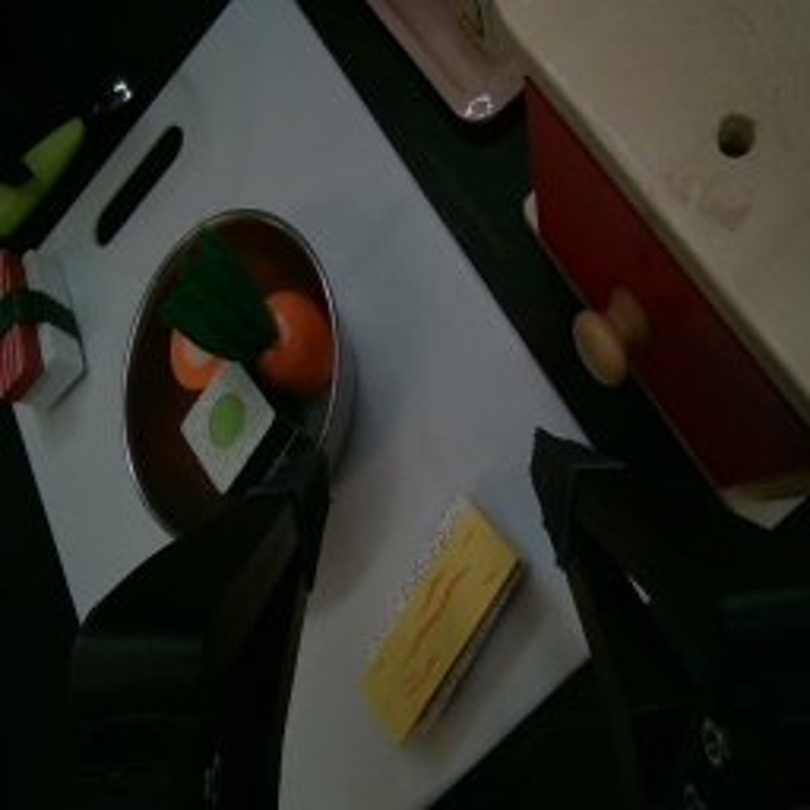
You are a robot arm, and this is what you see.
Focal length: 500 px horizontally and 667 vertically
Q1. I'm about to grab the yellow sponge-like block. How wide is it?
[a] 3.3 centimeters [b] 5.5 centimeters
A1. [a]

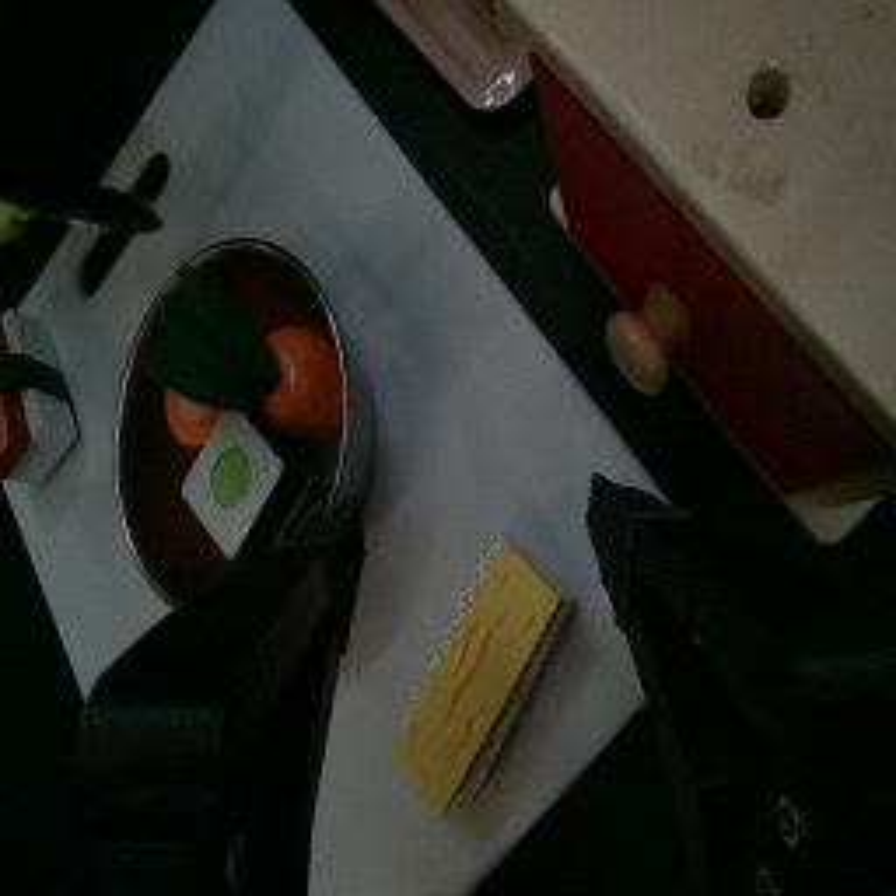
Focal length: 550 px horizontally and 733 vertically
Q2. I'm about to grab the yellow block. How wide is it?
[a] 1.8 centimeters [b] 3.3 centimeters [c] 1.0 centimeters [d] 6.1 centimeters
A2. [b]

